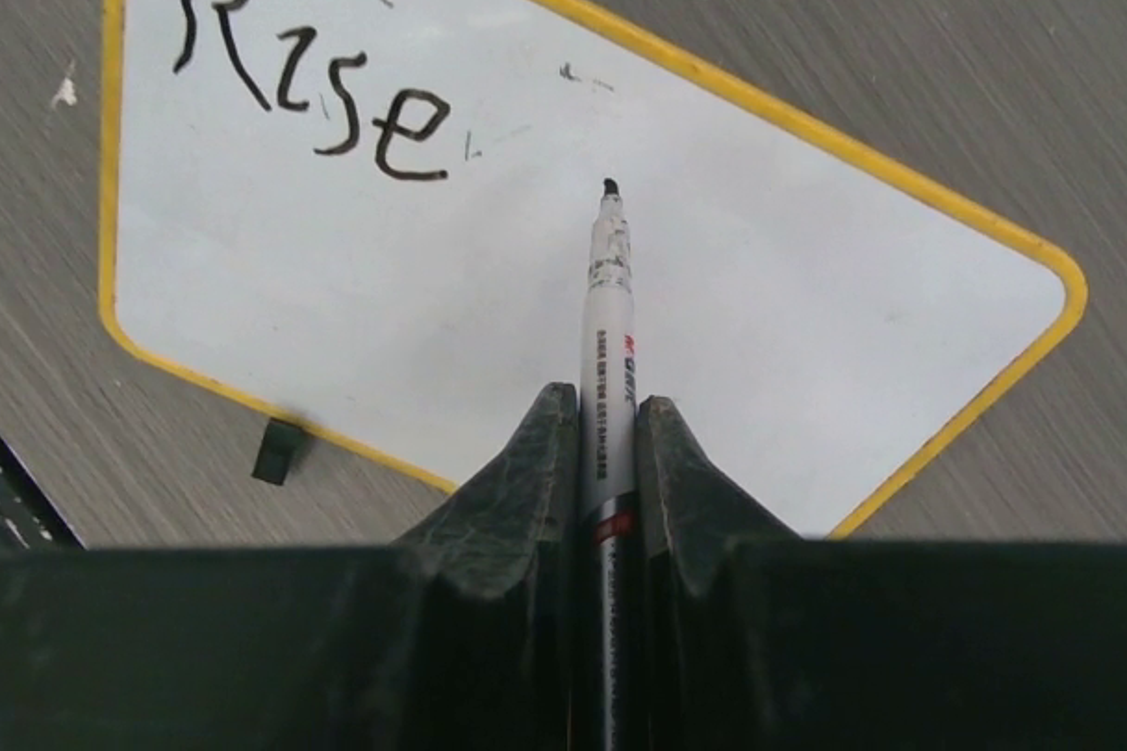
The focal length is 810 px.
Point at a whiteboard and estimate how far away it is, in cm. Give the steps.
Position in the image: (334, 282)
Endpoints: (107, 50), (926, 460)
Apparent size = √((926 - 107)² + (460 - 50)²) = 916 px
Real size ≈ 29.4 cm
Distance from the camera = focal length · real size / apparent size = 810 · 29.4 / 916 = 26.0 cm
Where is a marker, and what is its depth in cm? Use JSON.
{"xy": [607, 690], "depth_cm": 9.5}
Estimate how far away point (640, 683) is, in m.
0.093
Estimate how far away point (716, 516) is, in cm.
9.0
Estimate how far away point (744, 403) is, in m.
0.279
